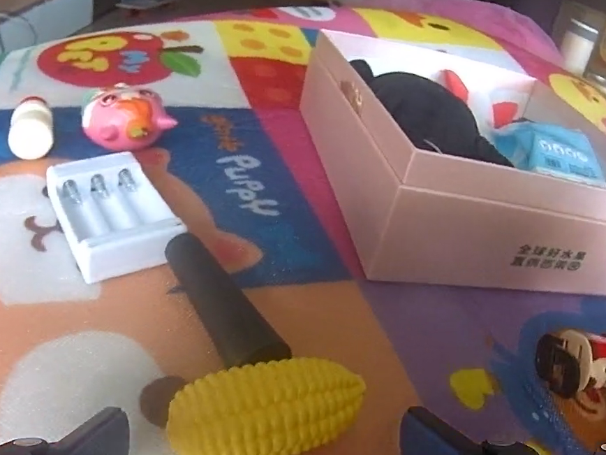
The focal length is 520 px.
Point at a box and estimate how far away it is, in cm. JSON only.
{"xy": [425, 215], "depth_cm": 21.6}
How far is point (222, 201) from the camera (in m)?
0.27
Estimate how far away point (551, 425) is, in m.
0.19
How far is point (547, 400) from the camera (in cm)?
20.0
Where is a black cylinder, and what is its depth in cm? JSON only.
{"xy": [243, 338], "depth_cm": 17.9}
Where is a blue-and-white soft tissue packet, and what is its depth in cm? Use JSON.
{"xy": [545, 149], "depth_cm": 26.9}
